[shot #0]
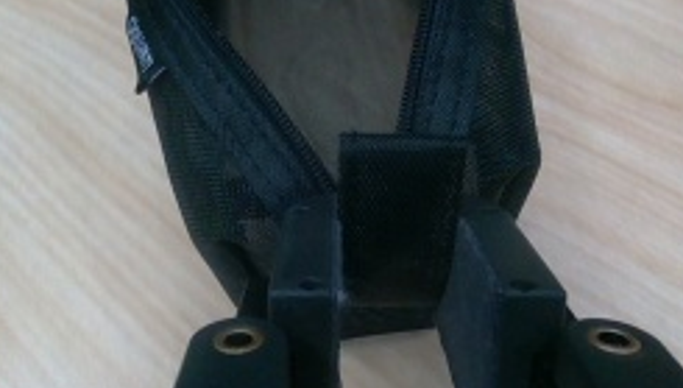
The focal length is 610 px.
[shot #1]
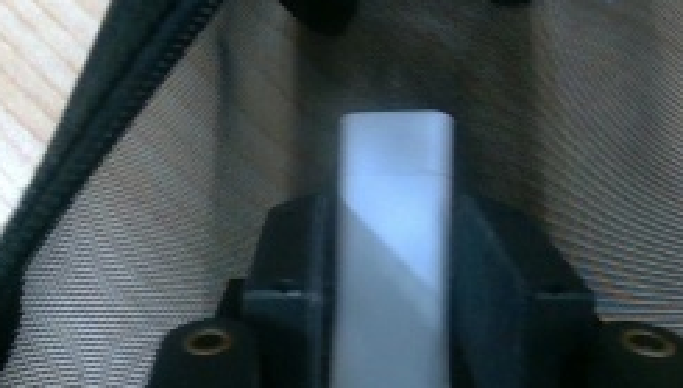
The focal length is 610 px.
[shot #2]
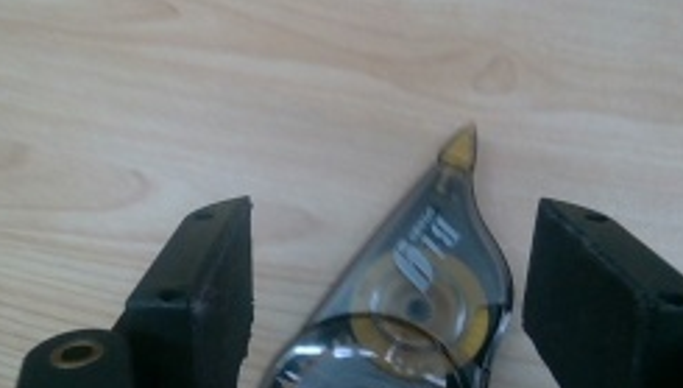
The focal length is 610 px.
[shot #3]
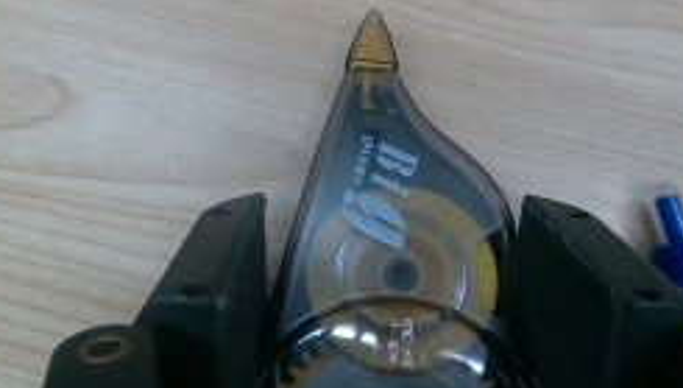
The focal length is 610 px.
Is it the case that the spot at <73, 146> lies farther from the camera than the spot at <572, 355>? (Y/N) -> Y
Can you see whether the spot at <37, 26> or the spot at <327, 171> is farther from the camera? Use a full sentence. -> Comparing the spot at <327, 171> and the spot at <37, 26>, the more distant object is the spot at <37, 26>.
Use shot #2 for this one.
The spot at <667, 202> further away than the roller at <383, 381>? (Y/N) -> Y
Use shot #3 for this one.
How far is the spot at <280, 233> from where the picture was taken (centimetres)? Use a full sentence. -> The z-distance from the camera to the spot at <280, 233> is 10.6 centimetres.
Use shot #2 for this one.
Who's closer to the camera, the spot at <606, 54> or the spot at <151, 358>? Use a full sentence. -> Of the spot at <606, 54> and the spot at <151, 358>, the shallower in depth is the spot at <151, 358>.
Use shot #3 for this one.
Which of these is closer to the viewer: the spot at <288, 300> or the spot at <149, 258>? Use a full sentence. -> Measured from the camera, the closer of the spot at <288, 300> and the spot at <149, 258> is the spot at <288, 300>.
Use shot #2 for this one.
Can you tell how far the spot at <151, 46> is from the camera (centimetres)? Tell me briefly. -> The spot at <151, 46> is at a depth of 19.5 centimetres.
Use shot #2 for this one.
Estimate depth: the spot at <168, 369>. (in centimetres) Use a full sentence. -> In camera coordinates, the spot at <168, 369> has a depth of 7.2 centimetres.
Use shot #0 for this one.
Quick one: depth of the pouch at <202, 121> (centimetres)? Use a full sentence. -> Along the camera's viewing axis, the pouch at <202, 121> is 11.1 centimetres out.
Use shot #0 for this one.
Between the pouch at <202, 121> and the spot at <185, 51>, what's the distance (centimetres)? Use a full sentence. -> Going straight from the pouch at <202, 121> to the spot at <185, 51> covers 1.4 centimetres.
